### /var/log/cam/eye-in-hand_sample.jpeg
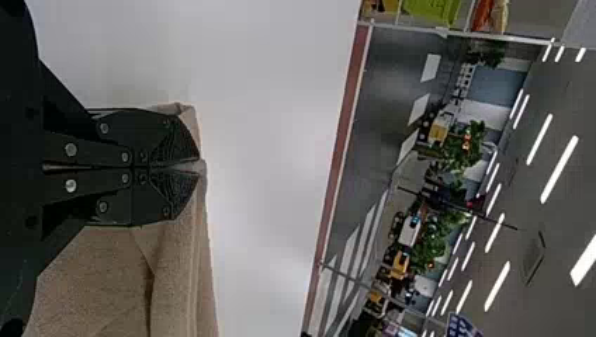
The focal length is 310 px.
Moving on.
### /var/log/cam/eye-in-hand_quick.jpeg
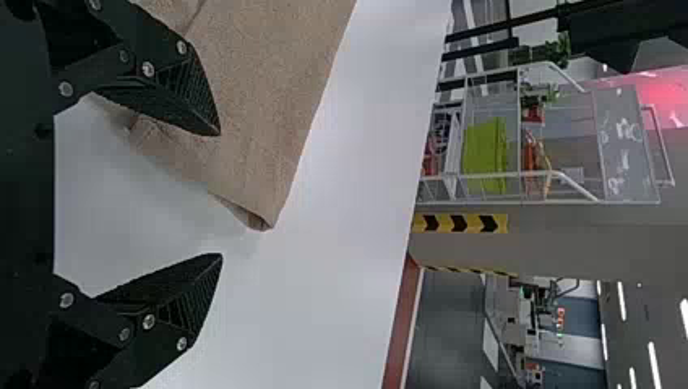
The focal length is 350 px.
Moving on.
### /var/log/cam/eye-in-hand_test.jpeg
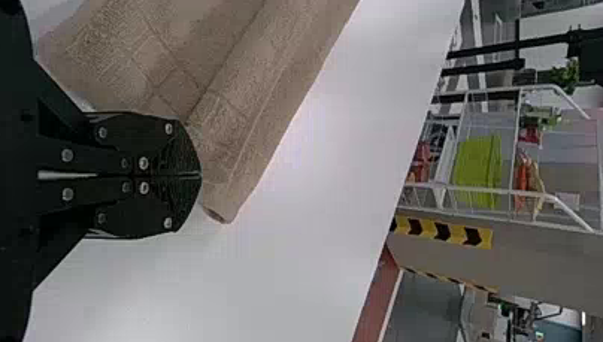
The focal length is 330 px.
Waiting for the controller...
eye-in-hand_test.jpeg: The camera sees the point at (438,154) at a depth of 8 feet.
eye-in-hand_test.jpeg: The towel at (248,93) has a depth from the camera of 1 foot.
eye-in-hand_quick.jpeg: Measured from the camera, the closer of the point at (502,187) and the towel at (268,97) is the towel at (268,97).
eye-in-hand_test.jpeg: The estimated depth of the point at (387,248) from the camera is 9 feet.
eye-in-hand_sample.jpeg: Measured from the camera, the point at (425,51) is 19 feet away.
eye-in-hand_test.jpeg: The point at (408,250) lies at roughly 9 feet from the camera.
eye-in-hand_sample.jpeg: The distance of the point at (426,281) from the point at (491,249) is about 16 feet.
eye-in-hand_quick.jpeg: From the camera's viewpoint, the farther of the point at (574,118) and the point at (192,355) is the point at (574,118).
